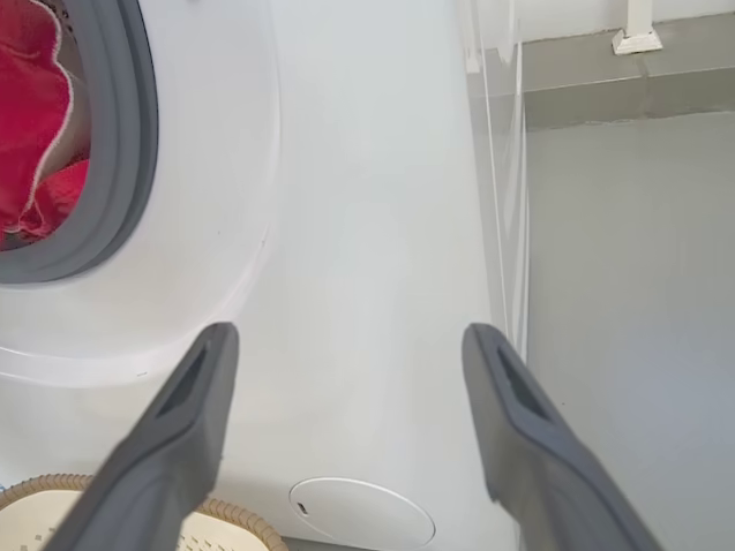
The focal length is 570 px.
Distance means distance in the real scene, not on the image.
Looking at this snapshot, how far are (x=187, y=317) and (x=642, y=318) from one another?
43.8 cm

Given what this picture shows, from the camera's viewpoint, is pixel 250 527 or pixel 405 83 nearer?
pixel 405 83

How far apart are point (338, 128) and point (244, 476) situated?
0.271 meters

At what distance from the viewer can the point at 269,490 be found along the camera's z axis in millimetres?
386

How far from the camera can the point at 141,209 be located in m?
0.271

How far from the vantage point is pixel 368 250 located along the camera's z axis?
22.8 cm

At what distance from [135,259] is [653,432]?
16.36 inches

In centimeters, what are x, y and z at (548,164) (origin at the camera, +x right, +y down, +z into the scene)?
(24.3, -15.0, 77.3)

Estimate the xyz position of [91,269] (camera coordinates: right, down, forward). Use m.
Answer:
(-0.155, -0.003, 0.310)

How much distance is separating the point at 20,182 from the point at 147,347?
11.7cm

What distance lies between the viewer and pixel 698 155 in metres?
0.727

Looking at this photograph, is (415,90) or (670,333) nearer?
(415,90)

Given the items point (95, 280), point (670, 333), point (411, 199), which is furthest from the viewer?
point (670, 333)

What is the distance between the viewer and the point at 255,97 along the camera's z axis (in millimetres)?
212

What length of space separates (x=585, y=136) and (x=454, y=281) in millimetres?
660

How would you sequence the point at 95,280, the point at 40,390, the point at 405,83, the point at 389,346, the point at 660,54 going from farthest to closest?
the point at 660,54 → the point at 40,390 → the point at 95,280 → the point at 389,346 → the point at 405,83

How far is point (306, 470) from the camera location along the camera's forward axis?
35.6cm

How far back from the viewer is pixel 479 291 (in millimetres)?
231

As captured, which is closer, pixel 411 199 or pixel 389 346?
pixel 411 199

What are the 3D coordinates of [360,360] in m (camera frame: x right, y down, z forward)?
(-0.004, 0.041, 0.275)

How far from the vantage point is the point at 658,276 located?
0.596m

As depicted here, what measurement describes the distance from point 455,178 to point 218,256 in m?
0.130

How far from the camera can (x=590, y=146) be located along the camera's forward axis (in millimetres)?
781
